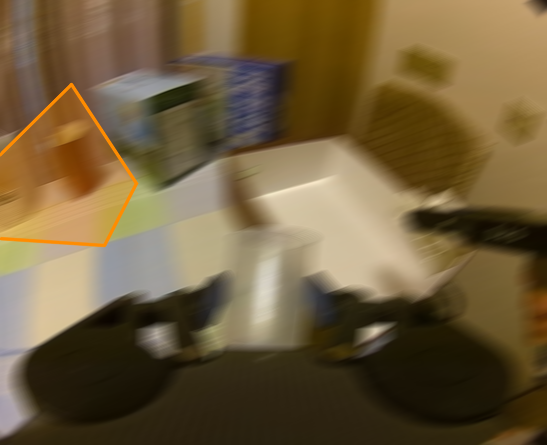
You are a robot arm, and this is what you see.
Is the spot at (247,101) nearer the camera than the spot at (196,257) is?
No
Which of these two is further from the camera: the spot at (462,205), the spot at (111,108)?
The spot at (462,205)
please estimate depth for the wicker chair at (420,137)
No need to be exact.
63 cm
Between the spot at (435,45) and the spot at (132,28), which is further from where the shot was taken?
The spot at (132,28)
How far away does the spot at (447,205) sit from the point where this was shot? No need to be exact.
20 cm
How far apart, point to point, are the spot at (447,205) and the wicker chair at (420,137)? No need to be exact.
57 cm
